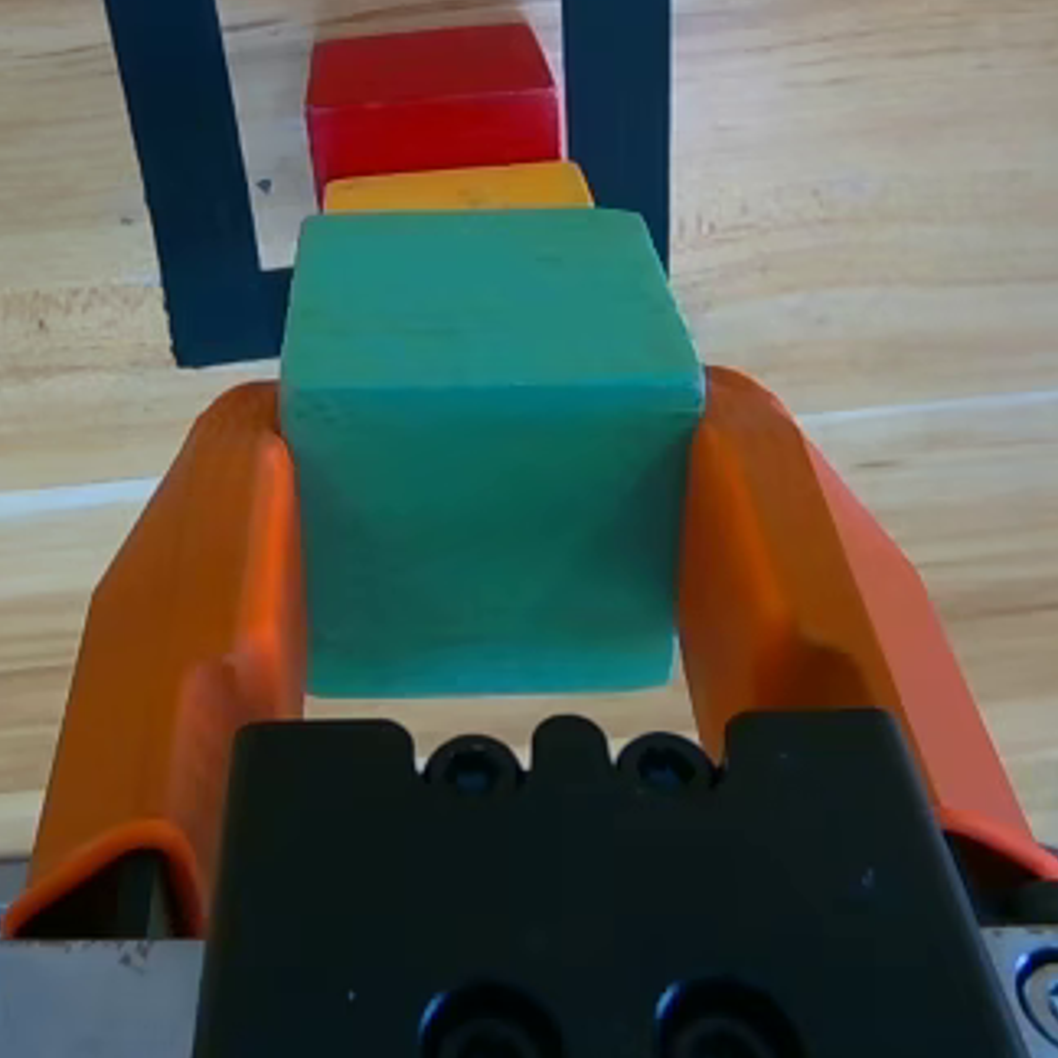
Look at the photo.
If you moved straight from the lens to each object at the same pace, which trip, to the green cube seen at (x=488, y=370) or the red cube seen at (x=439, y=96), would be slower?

the red cube

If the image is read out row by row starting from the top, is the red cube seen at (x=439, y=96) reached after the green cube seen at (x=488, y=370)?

no

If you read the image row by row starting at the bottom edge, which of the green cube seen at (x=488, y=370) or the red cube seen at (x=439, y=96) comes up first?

the green cube

